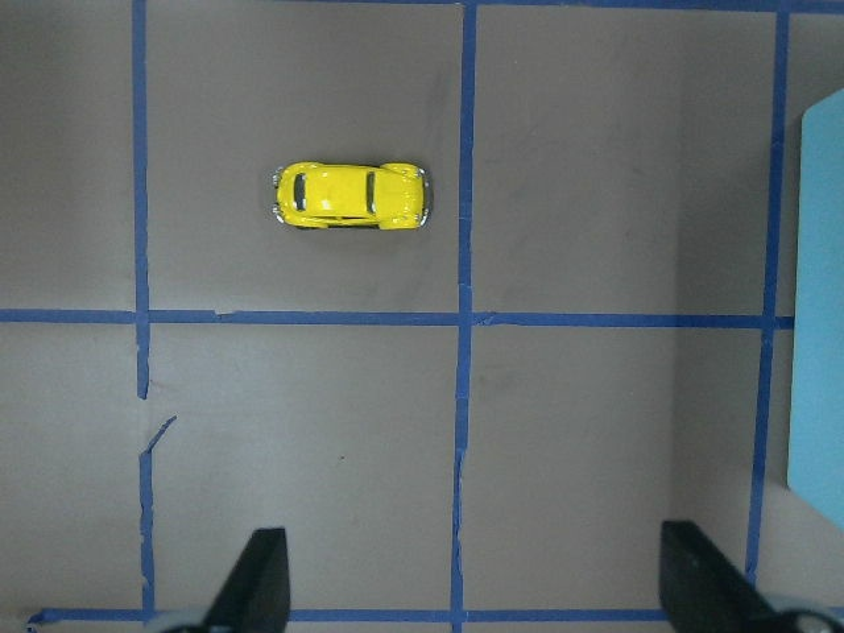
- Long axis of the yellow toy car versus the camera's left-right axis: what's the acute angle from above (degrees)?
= 0
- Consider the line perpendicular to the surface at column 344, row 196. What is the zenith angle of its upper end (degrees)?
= 5
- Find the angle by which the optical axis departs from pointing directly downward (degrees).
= 5
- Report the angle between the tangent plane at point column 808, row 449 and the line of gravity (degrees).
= 5
